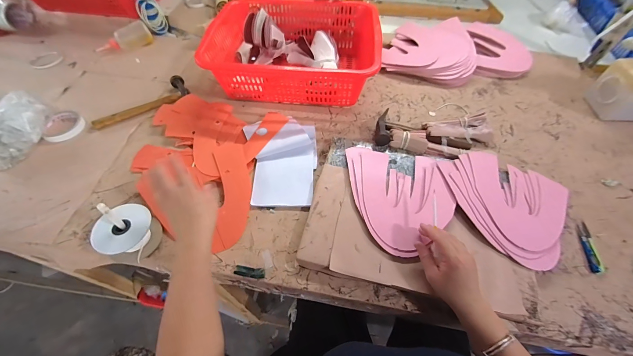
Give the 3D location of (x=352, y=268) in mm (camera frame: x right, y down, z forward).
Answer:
(61, 154, 453)

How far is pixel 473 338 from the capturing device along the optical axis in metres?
0.382

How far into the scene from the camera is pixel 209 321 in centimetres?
37.6

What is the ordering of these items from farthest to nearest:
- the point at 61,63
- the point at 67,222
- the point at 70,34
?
the point at 70,34 → the point at 61,63 → the point at 67,222

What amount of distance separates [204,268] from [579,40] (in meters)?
1.272

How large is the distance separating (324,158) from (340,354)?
399mm

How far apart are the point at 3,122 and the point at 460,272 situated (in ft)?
3.016

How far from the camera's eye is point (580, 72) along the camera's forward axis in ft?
2.528

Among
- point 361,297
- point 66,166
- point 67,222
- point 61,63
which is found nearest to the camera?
point 361,297

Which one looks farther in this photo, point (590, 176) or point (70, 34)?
point (70, 34)

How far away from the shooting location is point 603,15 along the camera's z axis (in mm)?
873

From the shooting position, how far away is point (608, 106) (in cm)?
66.3

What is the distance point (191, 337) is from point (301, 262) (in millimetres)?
189

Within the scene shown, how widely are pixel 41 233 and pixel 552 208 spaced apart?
96.1 cm

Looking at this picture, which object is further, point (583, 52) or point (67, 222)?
point (583, 52)

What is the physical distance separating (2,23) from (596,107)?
1695 millimetres

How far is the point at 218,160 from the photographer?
0.575 metres

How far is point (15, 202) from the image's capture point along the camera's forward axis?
0.523m

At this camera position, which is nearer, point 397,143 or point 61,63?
point 397,143

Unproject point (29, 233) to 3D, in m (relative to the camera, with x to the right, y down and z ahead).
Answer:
(-0.523, 0.100, 0.484)

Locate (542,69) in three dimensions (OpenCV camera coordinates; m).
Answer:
(0.648, -0.312, 0.760)

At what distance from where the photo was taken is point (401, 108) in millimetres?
700

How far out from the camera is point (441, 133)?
0.610m
